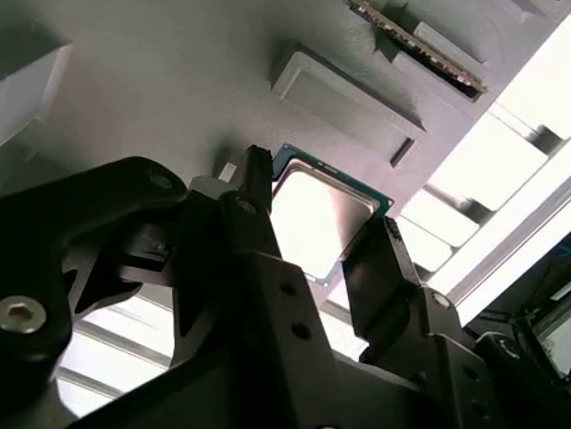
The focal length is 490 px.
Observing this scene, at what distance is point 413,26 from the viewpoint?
0.511 feet

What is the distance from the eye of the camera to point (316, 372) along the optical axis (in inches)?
2.86

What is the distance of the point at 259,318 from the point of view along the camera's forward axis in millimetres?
79

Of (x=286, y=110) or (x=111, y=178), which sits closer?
(x=111, y=178)

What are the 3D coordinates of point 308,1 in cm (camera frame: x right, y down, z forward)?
(0.8, -7.2, 17.0)

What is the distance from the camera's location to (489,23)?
0.570 ft

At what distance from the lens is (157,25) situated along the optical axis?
0.17 meters

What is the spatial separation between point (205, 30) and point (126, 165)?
3.38 inches

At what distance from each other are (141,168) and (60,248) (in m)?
0.03

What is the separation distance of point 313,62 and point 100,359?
0.646ft

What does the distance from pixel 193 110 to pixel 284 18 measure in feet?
0.15

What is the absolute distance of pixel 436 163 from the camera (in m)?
0.20

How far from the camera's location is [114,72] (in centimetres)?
18.1

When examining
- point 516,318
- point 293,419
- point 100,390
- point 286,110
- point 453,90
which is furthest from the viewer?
point 516,318

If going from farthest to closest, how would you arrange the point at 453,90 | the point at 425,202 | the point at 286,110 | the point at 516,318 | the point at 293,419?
the point at 516,318 > the point at 425,202 > the point at 286,110 > the point at 453,90 > the point at 293,419

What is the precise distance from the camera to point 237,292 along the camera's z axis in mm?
88

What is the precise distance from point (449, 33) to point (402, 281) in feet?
0.32

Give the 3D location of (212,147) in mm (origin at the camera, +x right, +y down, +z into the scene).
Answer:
(-29, -26, 196)

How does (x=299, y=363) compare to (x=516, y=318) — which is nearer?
(x=299, y=363)

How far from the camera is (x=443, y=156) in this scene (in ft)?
0.65

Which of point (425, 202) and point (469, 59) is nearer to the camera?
point (469, 59)

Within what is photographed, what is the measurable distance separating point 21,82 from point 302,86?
9.0 cm

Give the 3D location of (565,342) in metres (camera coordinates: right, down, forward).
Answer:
(0.702, 0.321, 1.218)
